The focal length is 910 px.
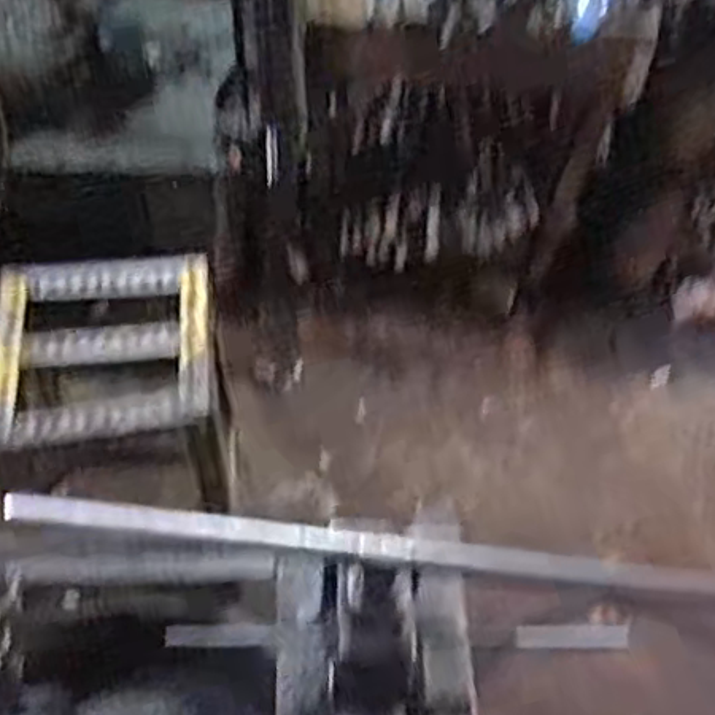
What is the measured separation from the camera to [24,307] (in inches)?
43.71

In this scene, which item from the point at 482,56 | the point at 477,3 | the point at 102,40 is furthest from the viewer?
the point at 102,40

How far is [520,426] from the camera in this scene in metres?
1.690

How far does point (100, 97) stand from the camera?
1641 mm

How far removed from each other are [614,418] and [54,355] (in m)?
1.014

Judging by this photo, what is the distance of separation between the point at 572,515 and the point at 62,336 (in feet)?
3.280

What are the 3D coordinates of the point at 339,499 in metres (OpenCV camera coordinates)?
(-0.033, 0.264, 1.650)

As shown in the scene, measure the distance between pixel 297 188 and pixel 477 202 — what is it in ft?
1.014

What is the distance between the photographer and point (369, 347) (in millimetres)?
1687

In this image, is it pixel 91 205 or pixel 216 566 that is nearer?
pixel 216 566

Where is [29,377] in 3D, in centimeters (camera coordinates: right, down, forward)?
(-37.7, 2.5, 105.1)

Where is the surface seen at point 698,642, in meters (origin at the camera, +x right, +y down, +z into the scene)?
(0.551, 0.460, 1.411)

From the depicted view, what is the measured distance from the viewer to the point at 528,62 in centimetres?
148.4

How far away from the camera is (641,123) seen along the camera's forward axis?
5.099 feet

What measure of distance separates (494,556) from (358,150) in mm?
1132

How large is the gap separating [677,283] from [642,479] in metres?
0.394

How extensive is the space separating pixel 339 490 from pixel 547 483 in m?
0.390

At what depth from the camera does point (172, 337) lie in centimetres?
109.5

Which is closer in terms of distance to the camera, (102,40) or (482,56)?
(482,56)

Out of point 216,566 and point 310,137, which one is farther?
point 310,137

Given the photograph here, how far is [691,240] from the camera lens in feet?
5.631

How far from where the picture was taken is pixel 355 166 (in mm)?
1588

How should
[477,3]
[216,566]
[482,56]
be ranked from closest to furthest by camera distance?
1. [216,566]
2. [477,3]
3. [482,56]
